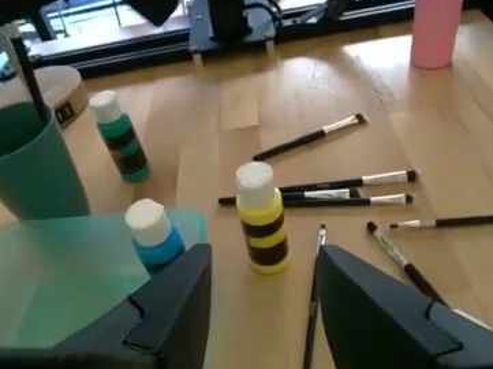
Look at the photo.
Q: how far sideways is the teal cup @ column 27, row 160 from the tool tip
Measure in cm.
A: Left by 16.8 centimeters.
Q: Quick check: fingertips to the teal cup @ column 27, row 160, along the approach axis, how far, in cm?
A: 24.4 centimeters.
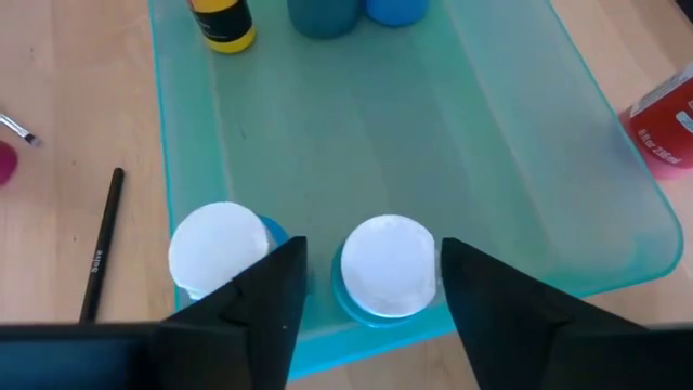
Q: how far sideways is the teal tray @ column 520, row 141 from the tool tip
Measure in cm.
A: Right by 9.6 centimeters.
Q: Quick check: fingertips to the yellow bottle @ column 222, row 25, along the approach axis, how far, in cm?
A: 13.5 centimeters.
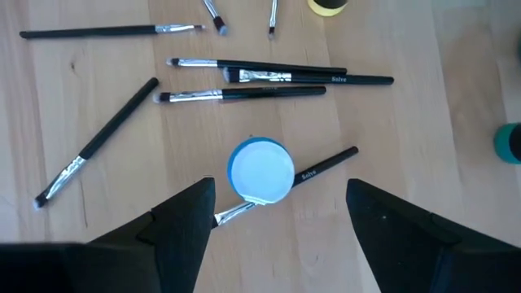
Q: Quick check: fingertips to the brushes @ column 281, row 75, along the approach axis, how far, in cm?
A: 12.0 centimeters.
